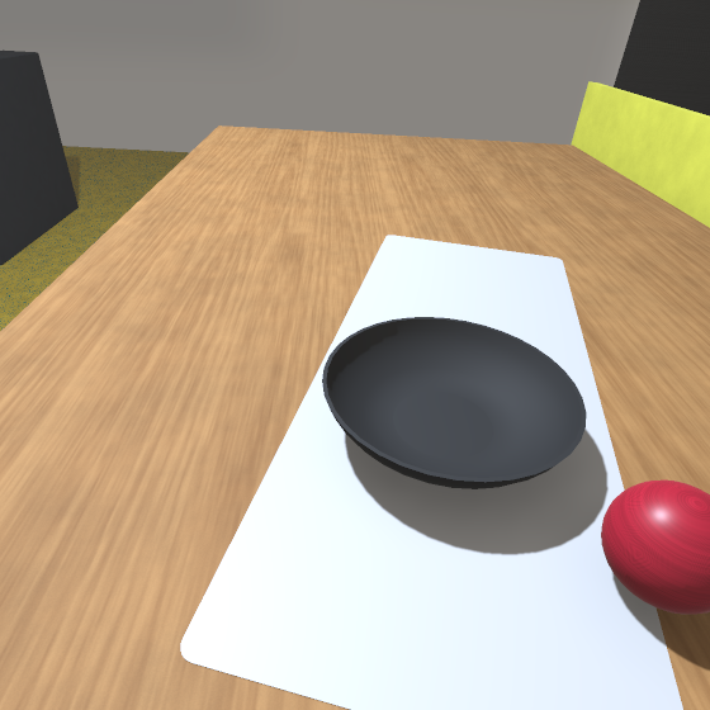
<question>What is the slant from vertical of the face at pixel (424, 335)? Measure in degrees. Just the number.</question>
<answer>34</answer>
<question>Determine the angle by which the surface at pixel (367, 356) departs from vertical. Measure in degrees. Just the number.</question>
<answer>41</answer>
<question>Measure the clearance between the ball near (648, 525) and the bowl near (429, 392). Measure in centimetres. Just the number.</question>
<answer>3.3</answer>
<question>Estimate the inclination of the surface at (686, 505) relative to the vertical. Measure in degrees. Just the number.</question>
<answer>80</answer>
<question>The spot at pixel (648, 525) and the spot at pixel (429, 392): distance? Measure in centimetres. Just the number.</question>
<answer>19.1</answer>
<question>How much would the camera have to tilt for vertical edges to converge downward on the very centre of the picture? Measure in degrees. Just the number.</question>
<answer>55</answer>
